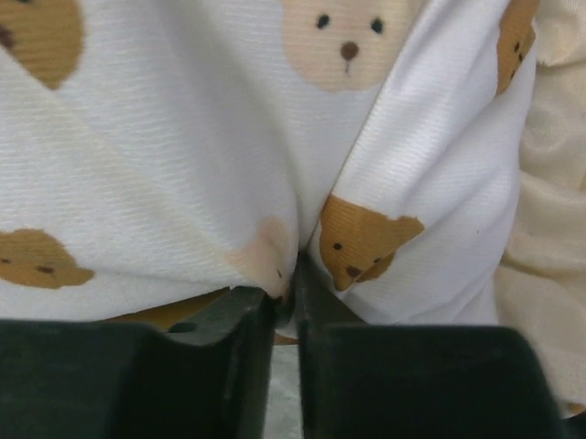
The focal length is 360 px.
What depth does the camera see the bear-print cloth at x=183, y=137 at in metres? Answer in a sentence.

It's 0.08 meters away.

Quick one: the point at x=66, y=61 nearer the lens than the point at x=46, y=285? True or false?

True.

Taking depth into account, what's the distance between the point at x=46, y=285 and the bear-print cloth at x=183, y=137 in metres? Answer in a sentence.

It comes to 0.07 meters.

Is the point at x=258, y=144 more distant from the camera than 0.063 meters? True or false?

True.

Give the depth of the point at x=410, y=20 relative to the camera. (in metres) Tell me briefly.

Depth: 0.09 meters.

